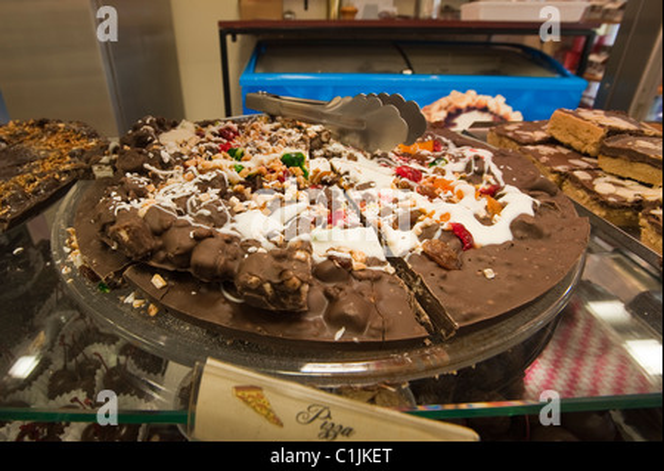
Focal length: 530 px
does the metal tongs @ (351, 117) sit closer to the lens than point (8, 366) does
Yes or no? no
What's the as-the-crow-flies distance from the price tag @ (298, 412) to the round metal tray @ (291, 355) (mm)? about 45 millimetres
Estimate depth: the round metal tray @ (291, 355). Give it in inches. about 12 inches
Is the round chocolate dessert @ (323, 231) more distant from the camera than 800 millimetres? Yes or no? no
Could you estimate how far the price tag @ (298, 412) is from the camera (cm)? about 25 centimetres
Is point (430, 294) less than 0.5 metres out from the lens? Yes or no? yes
